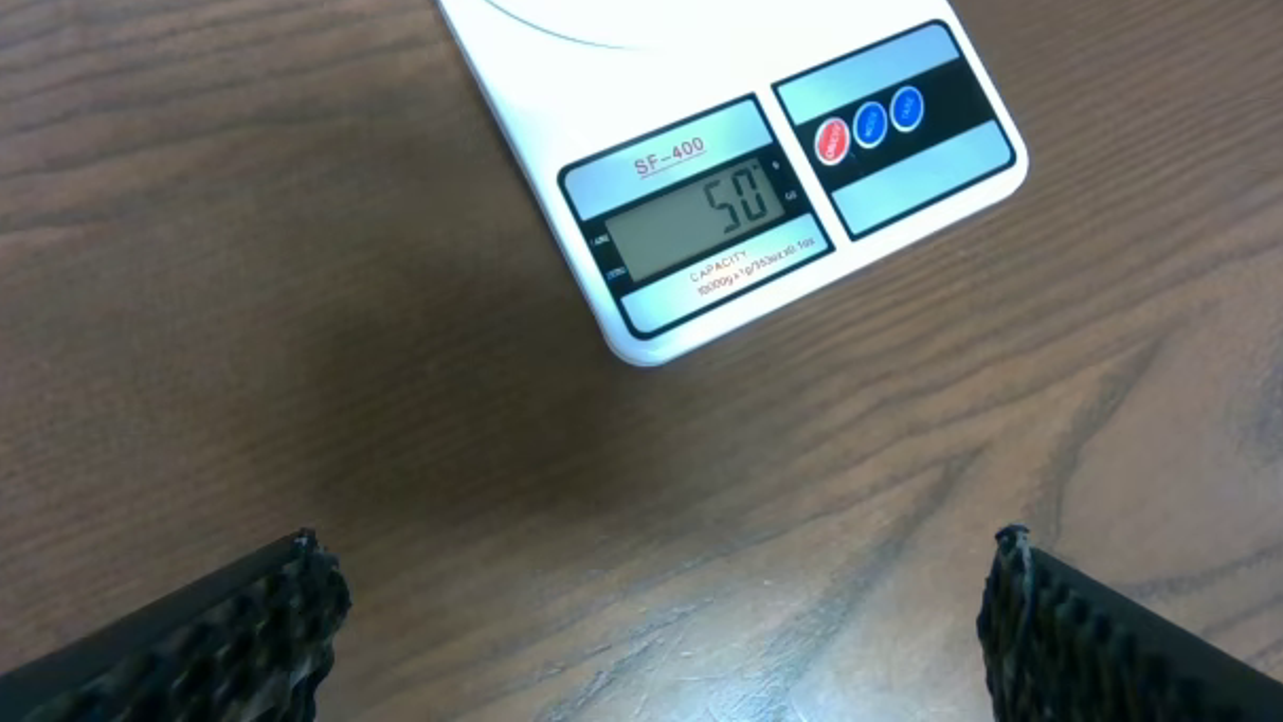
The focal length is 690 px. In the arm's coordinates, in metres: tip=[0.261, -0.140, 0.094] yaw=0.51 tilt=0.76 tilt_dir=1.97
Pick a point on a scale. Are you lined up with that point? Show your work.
Scale: pixel (725, 193)
Where the gripper would land if lowered vertically: (625, 570)
Gap right in the image: about 0.026 m
Gap up in the image: about 0.107 m
Image right, in the arm's axes = (cos(yaw), sin(yaw)) = (cos(0.51), sin(0.51)) = (0.873, 0.488)
Image up, in the arm's axes = (-sin(yaw), cos(yaw)) = (-0.488, 0.873)
Move = gap right * image right + gap up * image up = 0.026 * (0.873, 0.488) + 0.107 * (-0.488, 0.873) = (-0.030, 0.106) m
New position = tip + move = (0.261, -0.140) + (-0.030, 0.106) = (0.231, -0.034) m
Distance to move = sqrt((-0.030)^2 + 0.106^2) = 0.110 m
Lined up (within 0.02 m)? 0.110 >= 0.02, so no
